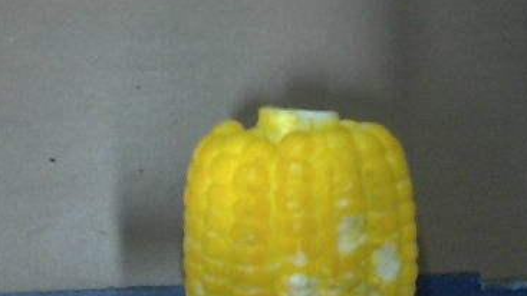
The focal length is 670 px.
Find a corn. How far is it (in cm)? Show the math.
Pixel: (300, 233)
Opposite edges: (184, 265), (417, 265)
Span in the image = 417 - 184 = 233 px
Physical span: about 4.8 cm
Distance from the camera = focal length * physical span / span in the image = 670 * 4.8 / 233 = 13.8 cm
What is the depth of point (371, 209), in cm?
13.2
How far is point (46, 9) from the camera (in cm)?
17.5
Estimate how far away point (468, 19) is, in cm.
17.5
